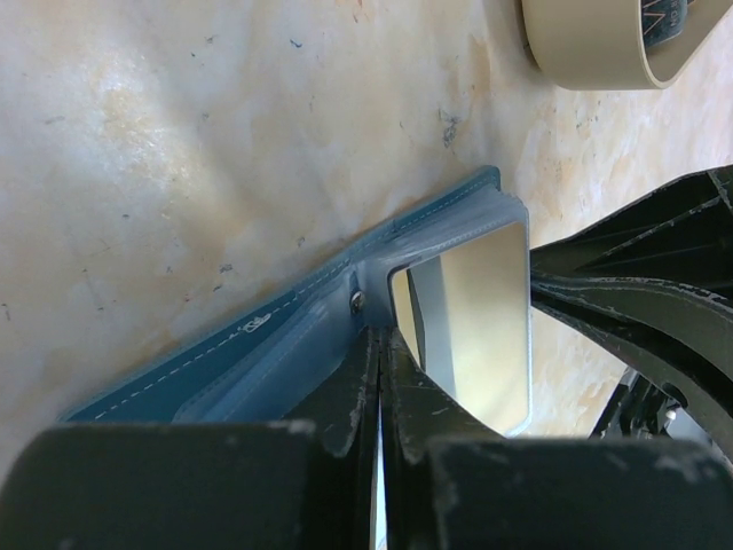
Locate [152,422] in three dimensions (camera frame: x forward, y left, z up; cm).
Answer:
(11.0, 4.7, -3.2)

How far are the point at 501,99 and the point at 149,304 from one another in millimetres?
142

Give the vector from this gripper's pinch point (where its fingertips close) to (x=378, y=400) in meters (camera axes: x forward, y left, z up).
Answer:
(-0.053, 0.002, -0.005)

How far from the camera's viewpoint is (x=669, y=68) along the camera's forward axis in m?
0.186

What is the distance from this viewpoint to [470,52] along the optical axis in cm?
16.3

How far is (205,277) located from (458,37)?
11.1cm

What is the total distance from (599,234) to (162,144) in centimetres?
15.4

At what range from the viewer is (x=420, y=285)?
144 millimetres

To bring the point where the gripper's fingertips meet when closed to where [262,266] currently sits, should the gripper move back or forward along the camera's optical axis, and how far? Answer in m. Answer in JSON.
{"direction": "back", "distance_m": 0.025}

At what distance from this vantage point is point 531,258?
0.191 metres

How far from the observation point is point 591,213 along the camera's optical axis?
265 millimetres

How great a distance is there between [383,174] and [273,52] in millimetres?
47

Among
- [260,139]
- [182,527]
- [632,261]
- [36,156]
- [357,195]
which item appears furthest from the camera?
[632,261]

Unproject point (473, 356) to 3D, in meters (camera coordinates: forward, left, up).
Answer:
(0.167, -0.036, -0.028)

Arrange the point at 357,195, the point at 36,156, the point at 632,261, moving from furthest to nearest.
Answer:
the point at 632,261
the point at 357,195
the point at 36,156

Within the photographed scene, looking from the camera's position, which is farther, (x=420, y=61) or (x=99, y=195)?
(x=420, y=61)

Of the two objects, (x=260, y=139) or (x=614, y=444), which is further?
(x=260, y=139)

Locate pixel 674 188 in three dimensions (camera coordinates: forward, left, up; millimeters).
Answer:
(168, -107, 30)

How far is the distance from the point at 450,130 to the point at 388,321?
0.226ft

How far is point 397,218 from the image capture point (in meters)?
0.154

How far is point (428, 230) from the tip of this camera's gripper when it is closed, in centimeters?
3.7

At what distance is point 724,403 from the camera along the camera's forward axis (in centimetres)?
12.4

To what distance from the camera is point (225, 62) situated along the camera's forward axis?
10.6cm

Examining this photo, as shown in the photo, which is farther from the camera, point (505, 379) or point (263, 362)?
point (505, 379)

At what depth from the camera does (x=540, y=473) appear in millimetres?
31

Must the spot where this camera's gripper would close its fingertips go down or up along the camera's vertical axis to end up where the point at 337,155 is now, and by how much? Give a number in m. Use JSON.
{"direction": "up", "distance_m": 0.051}

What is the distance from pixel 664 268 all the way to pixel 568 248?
0.038 meters
